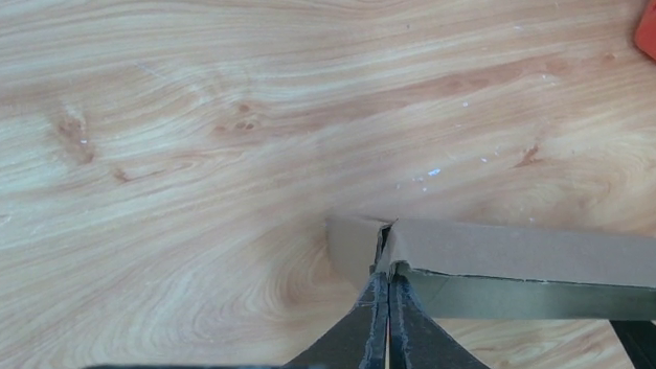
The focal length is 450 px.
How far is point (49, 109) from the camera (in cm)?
24.2
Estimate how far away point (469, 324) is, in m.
0.30
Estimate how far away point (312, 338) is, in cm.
27.2
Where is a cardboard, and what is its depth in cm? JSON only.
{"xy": [487, 272], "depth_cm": 16.7}
